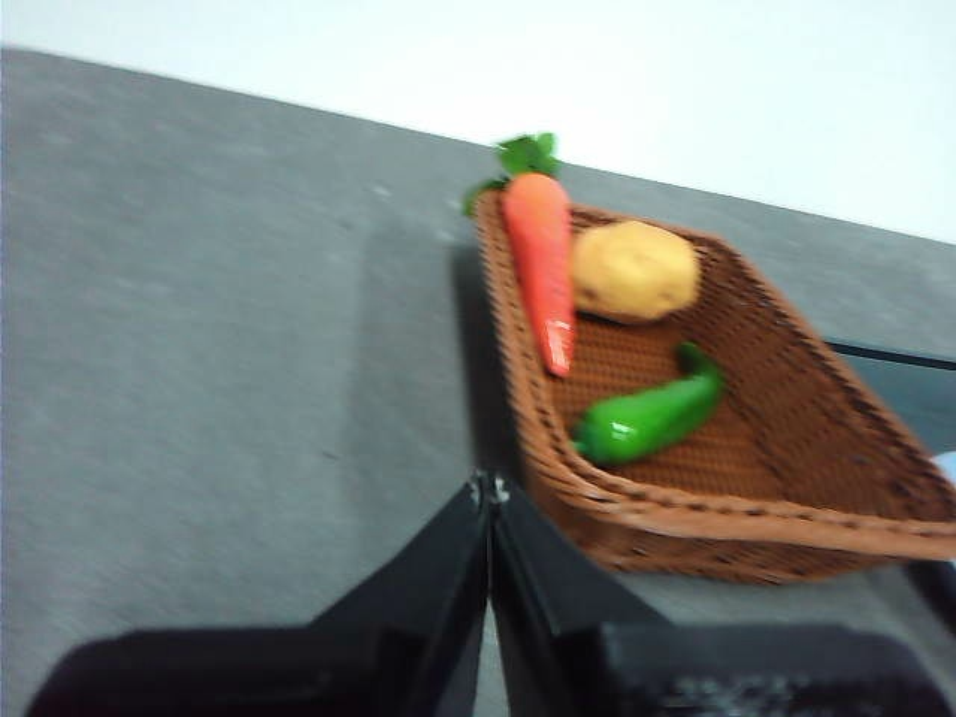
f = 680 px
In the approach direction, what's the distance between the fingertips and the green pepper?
Approx. 17.0 cm.

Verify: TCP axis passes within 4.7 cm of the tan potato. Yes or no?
No.

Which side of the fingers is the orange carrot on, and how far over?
Looks like 3.0 cm right.

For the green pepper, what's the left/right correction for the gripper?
My estimate is 7.6 cm right.

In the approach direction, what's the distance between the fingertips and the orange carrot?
Estimated 27.0 cm.

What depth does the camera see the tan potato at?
About 41.2 cm from the camera.

